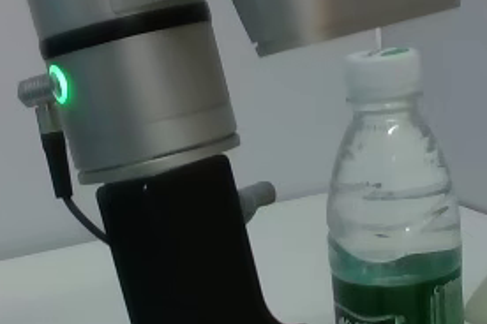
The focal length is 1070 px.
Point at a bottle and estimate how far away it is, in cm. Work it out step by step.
Location: (392, 203)
Edge pixels: (331, 252), (459, 245)
Size in the image = √((459 − 331)² + (252 − 245)²) = 128 px
Physical size ≈ 5.6 cm
Distance from the camera = focal length × physical size ÷ size in the image = 1070 × 5.6 ÷ 128 = 46.8 cm
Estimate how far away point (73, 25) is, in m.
0.320
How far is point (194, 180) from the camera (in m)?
0.332
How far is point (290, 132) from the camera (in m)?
0.923
